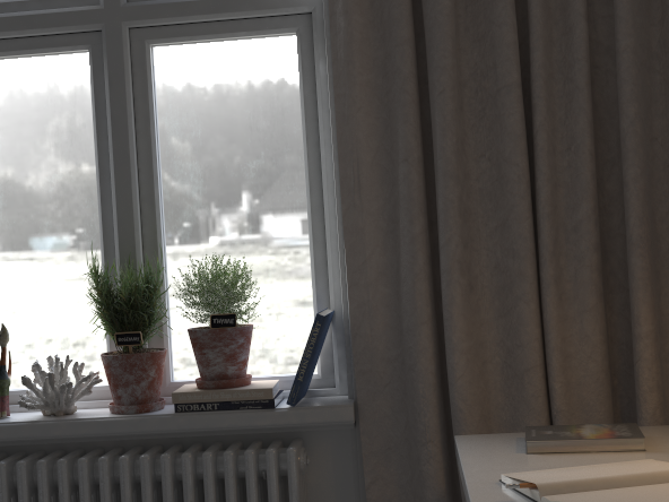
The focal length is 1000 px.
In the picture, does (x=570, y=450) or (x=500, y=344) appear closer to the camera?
(x=570, y=450)

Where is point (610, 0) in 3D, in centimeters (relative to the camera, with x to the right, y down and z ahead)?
(61, -55, 222)

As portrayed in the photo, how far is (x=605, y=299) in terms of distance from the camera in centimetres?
220

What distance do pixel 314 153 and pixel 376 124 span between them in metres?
0.25

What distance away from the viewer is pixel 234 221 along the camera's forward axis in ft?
8.13

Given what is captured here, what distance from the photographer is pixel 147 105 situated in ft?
8.11

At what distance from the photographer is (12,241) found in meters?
2.52

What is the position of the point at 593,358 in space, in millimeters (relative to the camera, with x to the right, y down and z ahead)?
(555, 231, 2147)

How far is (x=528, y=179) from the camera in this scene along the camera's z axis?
7.12 feet

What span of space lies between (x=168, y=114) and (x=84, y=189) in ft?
0.93

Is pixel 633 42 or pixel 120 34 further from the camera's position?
pixel 120 34

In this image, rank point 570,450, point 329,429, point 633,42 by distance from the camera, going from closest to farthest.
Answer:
point 570,450 → point 633,42 → point 329,429

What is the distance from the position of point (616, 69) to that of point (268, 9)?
83 cm

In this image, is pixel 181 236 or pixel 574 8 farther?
pixel 181 236

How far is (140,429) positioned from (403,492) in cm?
61

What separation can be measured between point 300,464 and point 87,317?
0.68 metres

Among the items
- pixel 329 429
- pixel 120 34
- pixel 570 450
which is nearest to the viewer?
pixel 570 450

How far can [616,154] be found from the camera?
2.22m

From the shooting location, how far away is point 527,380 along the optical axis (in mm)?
2148

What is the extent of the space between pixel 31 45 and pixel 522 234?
1298 millimetres

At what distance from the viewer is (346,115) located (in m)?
2.24

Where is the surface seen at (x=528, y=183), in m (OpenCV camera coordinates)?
(0.42, -0.15, 2.17)

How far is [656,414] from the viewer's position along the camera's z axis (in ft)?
6.81
